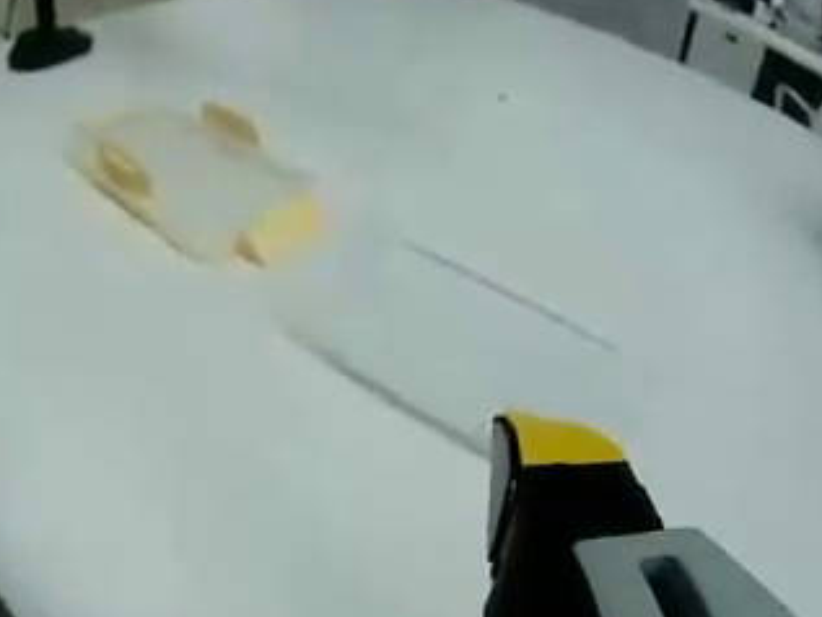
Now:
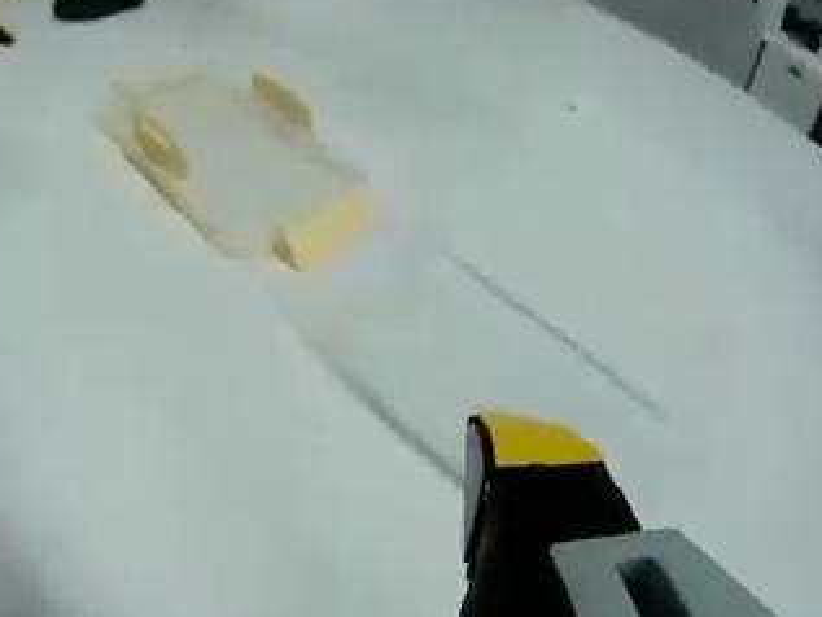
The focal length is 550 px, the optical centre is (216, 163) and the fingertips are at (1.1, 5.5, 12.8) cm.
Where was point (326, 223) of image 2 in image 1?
[284, 223]
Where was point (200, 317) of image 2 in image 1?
[180, 315]
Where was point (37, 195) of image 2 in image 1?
[15, 225]
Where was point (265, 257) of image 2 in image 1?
[231, 259]
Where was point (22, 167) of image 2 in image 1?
out of view
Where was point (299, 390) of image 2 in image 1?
[280, 369]
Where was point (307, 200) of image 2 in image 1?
[263, 206]
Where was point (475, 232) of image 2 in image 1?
[425, 218]
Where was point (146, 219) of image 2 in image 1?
[116, 238]
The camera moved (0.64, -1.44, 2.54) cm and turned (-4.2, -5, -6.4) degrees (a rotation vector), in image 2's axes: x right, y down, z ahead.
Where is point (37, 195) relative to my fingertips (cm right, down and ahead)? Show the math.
In image 1: (15, 225)
Lens distortion: too large to triangulate
Depth by eye ≈ 30.6 cm
Right of the camera ≈ -10.3 cm
Down from the camera ≈ 1.8 cm
From the fingertips = (right, down, depth) − fingertips = (-10.3, 1.8, 30.6) − (1.1, 5.5, 12.8) = (-11.4, -3.7, 17.8) cm
If I closed now, would that point be between the fingertips? no
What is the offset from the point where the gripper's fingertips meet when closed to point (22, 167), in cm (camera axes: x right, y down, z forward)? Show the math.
In image 1: out of view, so can't triangulate
Depth by eye ≈ 32.7 cm
Right of the camera ≈ -12.1 cm
Down from the camera ≈ 0.2 cm
From the fingertips = (right, down, depth) − fingertips = (-12.1, 0.2, 32.7) − (1.1, 5.5, 12.8) = (-13.2, -5.3, 19.9) cm
If I closed now, would that point be between the fingertips? no
